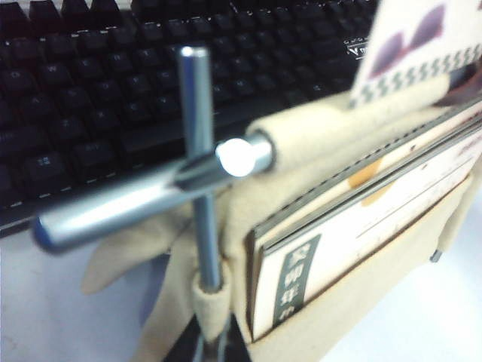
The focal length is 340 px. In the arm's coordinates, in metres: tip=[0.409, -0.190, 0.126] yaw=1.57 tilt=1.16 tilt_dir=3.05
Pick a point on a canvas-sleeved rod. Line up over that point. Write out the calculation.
Canvas-sleeved rod: pixel (197, 151)
Where the gripper would land: (213, 319)
Error right in the picture ≈ -0.012 m
Error up in the picture ≈ 0.020 m
Picture right, in the arm's axes = (cos(yaw), sin(yaw)) = (cos(1.57), sin(1.57)) = (0.001, 1.000)
Picture up, in the arm's axes = (-sin(yaw), cos(yaw)) = (-1.000, 0.001)
Move = error right × picture right + error up × picture up = -0.012 × (0.001, 1.000) + 0.020 × (-1.000, 0.001) = (-0.020, -0.012) m
Goal = tip + move = (0.409, -0.190) + (-0.020, -0.012) = (0.389, -0.202) m
Distance to move = √((-0.020)² + (-0.012)²) = 0.023 m
Lined up before the move (within 0.02 m)? 0.023 ≥ 0.02, so no
